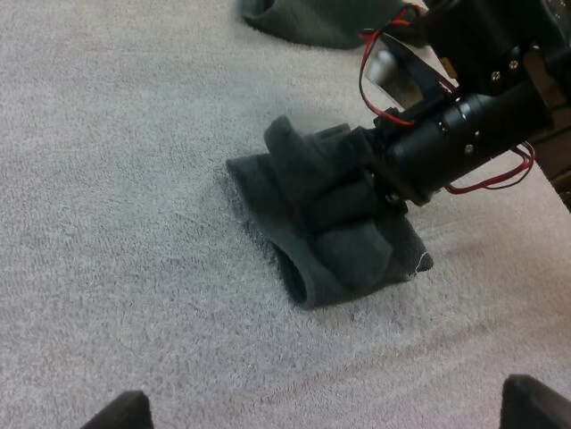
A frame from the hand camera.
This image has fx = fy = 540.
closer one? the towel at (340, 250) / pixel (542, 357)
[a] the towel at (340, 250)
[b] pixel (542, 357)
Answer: [a]
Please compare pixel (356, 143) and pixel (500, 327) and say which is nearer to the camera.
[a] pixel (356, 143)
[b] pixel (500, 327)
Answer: [a]
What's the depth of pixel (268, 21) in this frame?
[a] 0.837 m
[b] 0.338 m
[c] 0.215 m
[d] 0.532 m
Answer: [d]
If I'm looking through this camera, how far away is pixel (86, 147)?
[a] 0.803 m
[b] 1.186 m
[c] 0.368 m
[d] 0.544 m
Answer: [c]
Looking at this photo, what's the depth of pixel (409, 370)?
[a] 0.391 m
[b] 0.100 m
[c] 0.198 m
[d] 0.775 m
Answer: [a]
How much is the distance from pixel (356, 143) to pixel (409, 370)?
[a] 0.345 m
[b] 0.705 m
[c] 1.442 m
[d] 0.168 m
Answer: [d]
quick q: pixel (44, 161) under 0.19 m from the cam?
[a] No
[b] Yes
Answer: [a]
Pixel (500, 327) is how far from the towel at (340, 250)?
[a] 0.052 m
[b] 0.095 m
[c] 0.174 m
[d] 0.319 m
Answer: [c]
